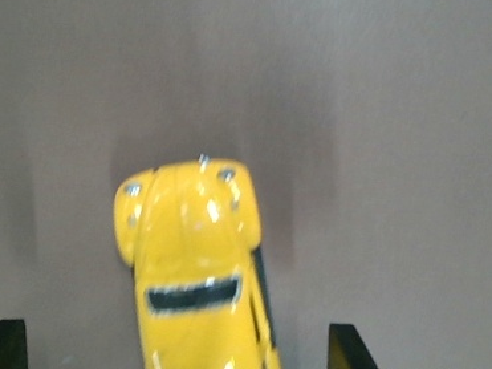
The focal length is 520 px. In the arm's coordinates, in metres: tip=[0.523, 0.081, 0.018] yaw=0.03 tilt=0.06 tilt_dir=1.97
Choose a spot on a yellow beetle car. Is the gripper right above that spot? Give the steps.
Yellow beetle car: at (202, 308)
Where the gripper would land: (181, 333)
Gap right in the picture ≈ 0.007 m
Gap up in the picture ≈ 0.013 m
Picture right, in the arm's axes = (cos(yaw), sin(yaw)) = (cos(0.03), sin(0.03)) = (1.000, 0.030)
Picture up, in the arm's axes = (-sin(yaw), cos(yaw)) = (-0.030, 1.000)
Move = gap right · picture right + gap up · picture up = 0.007 · (1.000, 0.030) + 0.013 · (-0.030, 1.000) = (0.007, 0.013) m
Target = tip + move = (0.523, 0.081) + (0.007, 0.013) = (0.530, 0.094) m
Length of the move = √(0.007² + 0.013²) = 0.015 m
Lined up (within 0.02 m)? 0.015 < 0.02, so yes
